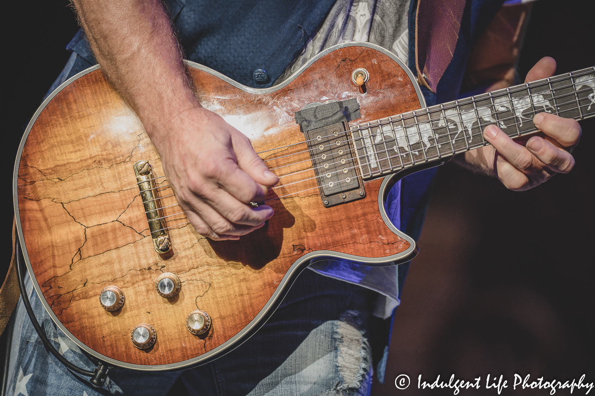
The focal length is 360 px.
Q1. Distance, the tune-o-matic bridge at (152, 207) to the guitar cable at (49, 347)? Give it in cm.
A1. 20.5

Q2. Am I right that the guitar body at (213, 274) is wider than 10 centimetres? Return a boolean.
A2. True

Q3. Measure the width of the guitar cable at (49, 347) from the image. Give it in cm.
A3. 0.7

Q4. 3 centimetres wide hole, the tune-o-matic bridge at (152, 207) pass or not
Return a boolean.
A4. True

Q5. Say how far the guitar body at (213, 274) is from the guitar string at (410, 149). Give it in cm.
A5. 24.1

